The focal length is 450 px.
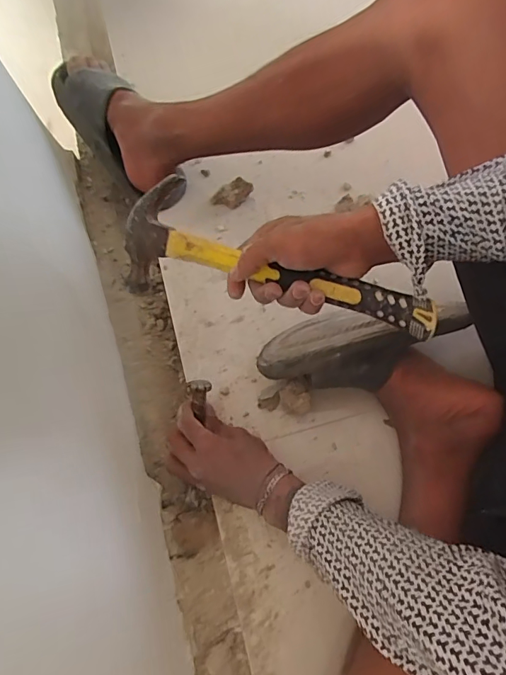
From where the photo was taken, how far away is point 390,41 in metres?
0.450

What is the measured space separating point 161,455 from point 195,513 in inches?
3.50

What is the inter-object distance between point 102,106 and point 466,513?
72.4cm

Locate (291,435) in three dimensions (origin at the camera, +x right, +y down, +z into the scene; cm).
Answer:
(5.0, 12.2, 56.0)

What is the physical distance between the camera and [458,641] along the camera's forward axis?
271mm

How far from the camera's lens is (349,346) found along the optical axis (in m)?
0.485

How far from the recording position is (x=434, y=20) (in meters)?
0.421

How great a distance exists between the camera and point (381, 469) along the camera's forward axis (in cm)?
54.7

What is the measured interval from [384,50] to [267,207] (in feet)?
0.939

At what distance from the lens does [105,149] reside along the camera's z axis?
27.98 inches

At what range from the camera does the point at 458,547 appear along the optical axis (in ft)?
1.165

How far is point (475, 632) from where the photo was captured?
27.4 centimetres

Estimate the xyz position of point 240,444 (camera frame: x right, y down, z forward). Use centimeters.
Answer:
(-1.2, 11.9, 50.3)

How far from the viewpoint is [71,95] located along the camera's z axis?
71.2 centimetres

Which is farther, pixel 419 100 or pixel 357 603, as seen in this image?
pixel 419 100

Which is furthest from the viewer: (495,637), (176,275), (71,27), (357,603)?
(71,27)

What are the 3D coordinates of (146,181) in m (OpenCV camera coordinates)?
(-0.158, -0.236, 0.697)

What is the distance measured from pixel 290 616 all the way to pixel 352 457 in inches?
7.41

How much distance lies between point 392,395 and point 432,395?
44mm

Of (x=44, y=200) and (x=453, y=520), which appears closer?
(x=453, y=520)

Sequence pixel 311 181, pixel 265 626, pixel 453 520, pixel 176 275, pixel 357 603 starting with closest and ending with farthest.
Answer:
pixel 357 603 → pixel 453 520 → pixel 265 626 → pixel 176 275 → pixel 311 181

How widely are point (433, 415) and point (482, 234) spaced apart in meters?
0.213

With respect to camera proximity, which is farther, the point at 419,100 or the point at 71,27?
the point at 71,27
